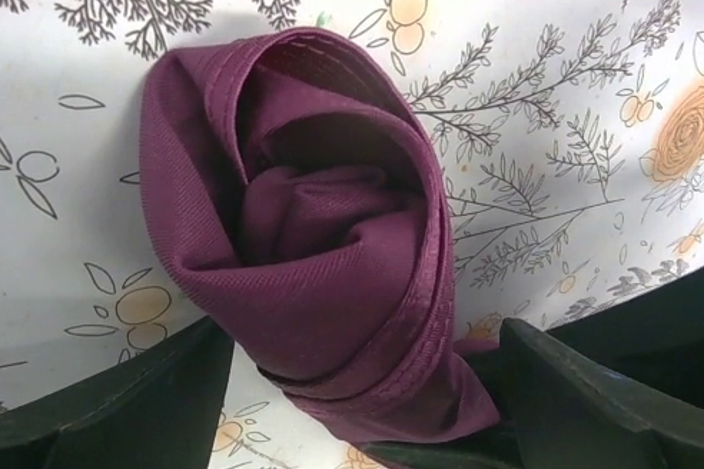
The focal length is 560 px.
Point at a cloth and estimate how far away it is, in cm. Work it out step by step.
Location: (298, 215)
Endpoints: (172, 278), (447, 213)
Apparent size = sqrt((447 - 172)**2 + (278 - 213)**2) = 283 px
Real size ~ 5.2 cm
Depth = focal length * real size / apparent size = 560 * 5.2 / 283 = 10.3 cm
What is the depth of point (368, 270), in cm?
9.8
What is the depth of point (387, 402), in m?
0.115
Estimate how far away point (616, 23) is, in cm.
16.8
